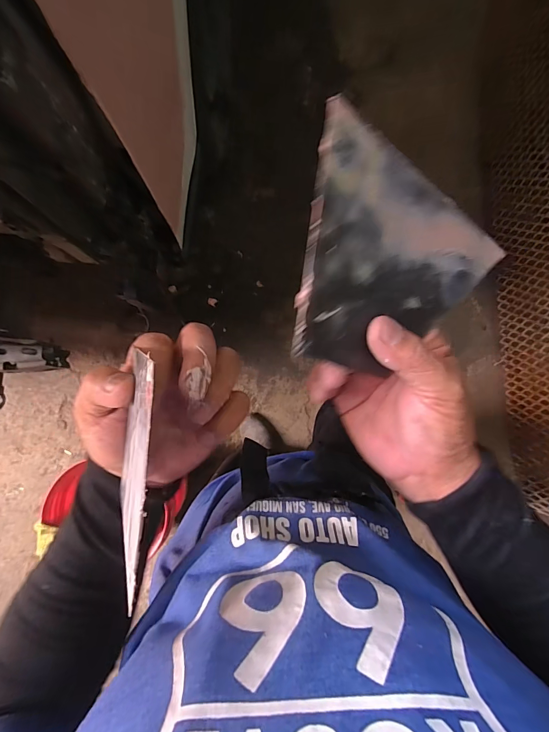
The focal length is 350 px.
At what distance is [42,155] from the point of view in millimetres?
435

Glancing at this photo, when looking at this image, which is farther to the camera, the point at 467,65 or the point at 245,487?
the point at 467,65

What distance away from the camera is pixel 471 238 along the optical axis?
0.199 metres

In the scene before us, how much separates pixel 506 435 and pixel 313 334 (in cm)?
136.5

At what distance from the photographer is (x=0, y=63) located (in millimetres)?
344

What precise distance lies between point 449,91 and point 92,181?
1.627 metres

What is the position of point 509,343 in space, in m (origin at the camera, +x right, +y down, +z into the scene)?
(0.841, -0.079, 1.264)

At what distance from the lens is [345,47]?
58.45 inches

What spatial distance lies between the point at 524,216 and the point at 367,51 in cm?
96.7

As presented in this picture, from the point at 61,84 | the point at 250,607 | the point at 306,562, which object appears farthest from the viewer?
the point at 61,84

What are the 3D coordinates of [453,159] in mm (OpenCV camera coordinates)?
(740, -855, 1462)

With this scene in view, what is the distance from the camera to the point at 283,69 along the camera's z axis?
1.523m

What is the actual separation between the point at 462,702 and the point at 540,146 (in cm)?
161.5

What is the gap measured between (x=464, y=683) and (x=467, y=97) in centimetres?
188.9

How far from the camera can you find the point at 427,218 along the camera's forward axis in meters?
0.177

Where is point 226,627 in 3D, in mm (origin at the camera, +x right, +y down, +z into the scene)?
(-26, 143, 193)

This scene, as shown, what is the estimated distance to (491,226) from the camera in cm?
133.7

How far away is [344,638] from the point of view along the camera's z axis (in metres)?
0.185

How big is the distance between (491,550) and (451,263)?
0.602 feet

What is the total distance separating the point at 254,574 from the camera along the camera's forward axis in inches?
9.74

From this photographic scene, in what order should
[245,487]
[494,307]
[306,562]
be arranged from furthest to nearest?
1. [494,307]
2. [245,487]
3. [306,562]

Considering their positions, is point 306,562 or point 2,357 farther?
point 2,357

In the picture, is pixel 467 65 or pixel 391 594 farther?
pixel 467 65
